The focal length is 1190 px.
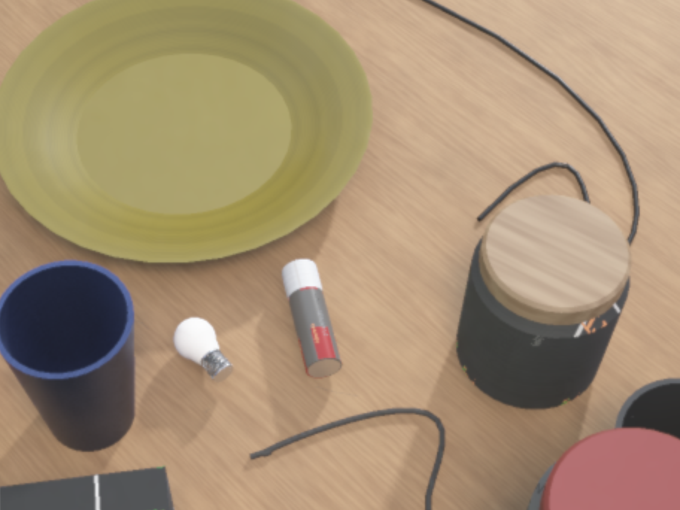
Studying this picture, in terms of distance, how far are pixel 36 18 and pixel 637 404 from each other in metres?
0.51

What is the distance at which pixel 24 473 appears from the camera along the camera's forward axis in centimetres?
63.6

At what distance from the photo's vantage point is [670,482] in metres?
0.48

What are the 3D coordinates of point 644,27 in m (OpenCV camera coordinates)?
(0.210, -0.157, 0.854)

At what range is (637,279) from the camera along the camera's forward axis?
725 mm

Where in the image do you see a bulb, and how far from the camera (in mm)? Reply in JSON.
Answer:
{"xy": [202, 348], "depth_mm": 665}

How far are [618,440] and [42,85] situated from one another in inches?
18.47

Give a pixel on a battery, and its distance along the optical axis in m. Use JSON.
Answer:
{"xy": [310, 319], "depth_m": 0.677}

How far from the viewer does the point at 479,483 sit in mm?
642

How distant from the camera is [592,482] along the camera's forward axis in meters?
0.48

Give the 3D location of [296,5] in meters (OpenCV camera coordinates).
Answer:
(-0.031, -0.170, 0.826)

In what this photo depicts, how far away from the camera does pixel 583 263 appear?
60.8 cm

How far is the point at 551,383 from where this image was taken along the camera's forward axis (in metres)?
0.64

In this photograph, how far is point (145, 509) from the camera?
1.787 ft
